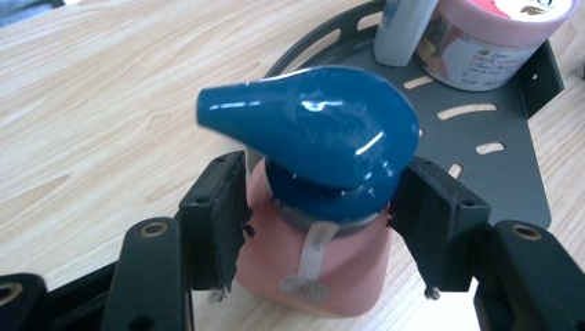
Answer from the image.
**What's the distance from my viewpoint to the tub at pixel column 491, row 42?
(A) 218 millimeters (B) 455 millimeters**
A

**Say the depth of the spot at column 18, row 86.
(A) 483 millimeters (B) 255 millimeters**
B

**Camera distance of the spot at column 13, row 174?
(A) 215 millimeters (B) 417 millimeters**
A

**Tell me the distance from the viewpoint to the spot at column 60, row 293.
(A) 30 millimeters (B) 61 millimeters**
B

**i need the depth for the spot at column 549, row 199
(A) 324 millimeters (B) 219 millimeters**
B

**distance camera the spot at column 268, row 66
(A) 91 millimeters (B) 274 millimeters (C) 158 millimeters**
B

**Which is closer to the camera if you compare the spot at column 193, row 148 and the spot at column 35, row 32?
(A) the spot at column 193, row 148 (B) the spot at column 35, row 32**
A

